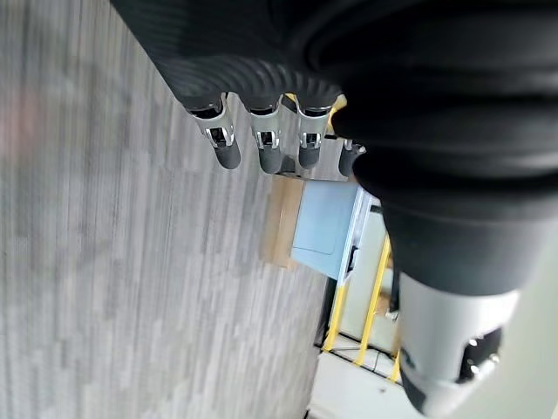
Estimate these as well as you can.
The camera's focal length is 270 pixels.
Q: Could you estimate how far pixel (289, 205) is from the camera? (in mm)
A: Pixel (289, 205) sits about 1195 mm away.
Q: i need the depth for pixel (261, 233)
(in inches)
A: Pixel (261, 233) sits about 44.9 in away.
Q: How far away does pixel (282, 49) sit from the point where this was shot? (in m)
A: Looks like 0.067 m.
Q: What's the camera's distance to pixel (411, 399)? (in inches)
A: Around 3.5 in.
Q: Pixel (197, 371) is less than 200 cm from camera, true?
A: yes
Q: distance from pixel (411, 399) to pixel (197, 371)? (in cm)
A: Roughly 110.7 cm in a straight line.
